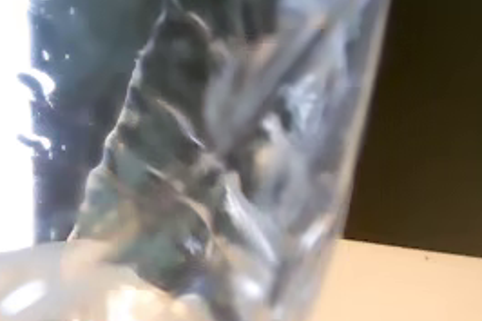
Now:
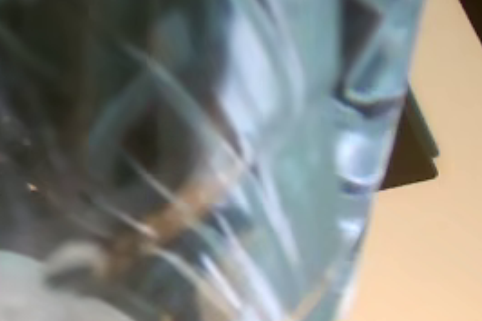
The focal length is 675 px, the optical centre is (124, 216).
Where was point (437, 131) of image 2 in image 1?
out of view
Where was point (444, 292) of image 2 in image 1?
out of view
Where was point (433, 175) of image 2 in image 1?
out of view
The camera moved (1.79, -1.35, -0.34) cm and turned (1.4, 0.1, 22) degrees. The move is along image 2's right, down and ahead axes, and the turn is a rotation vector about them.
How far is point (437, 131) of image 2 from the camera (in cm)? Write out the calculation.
Match in image 1: out of view, so can't triangulate
Depth ≈ 18.1 cm
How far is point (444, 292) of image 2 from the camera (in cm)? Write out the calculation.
Match in image 1: out of view, so can't triangulate
Depth ≈ 20.3 cm
